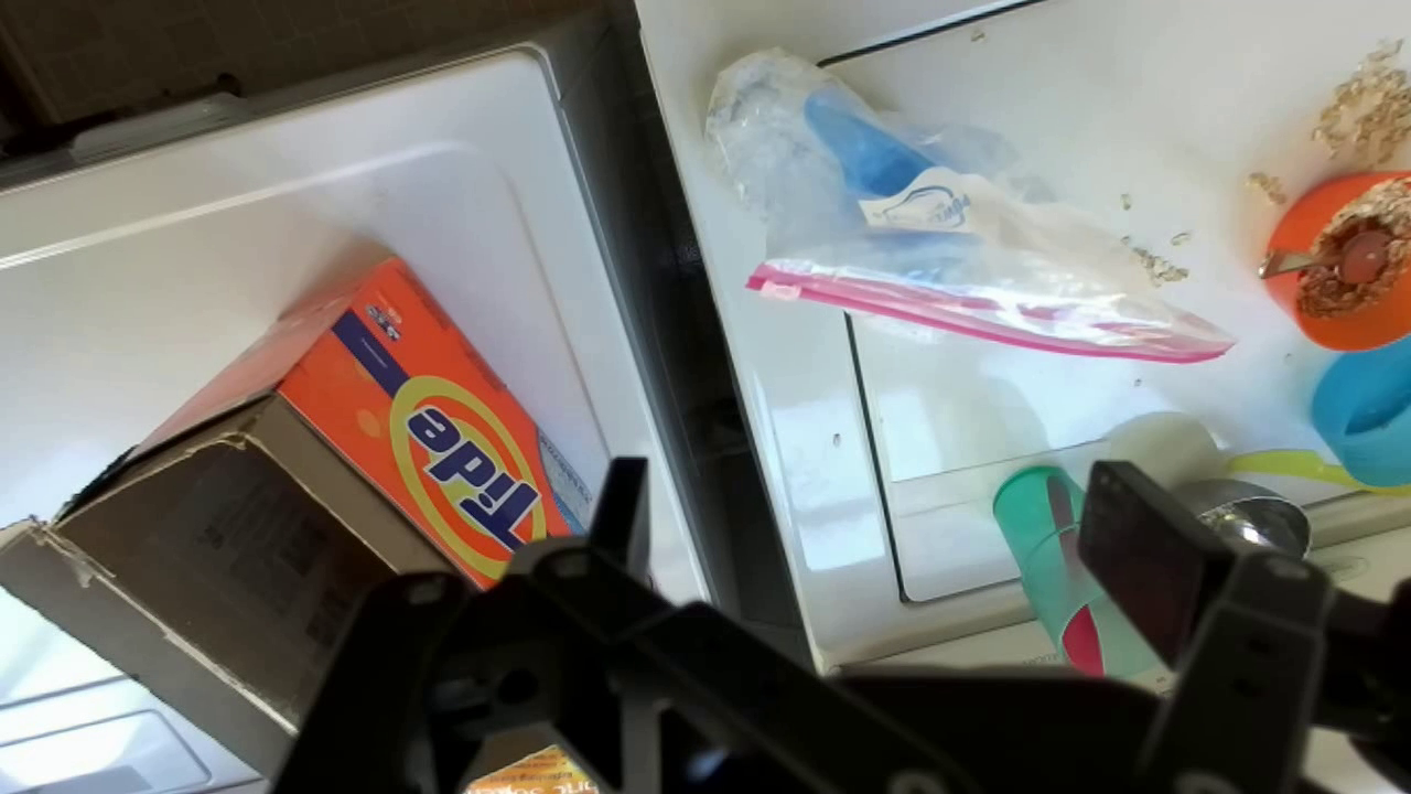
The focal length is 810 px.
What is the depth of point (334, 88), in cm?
47.9
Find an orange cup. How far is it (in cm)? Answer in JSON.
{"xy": [1374, 326], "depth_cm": 52.6}
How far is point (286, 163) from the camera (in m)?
0.473
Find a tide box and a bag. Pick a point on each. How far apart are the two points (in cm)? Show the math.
Tide box: pixel (355, 464), depth ≈ 36.9 cm
Bag: pixel (923, 235), depth ≈ 33.9 cm
Offset across the image ≈ 27.0 cm
Depth offset = 36.9 − 33.9 = 3.0 cm
Total distance = √(offset across the image² + depth offset²) = √(27.0² + 3.0²) = 27.2 cm
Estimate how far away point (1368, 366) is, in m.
0.569
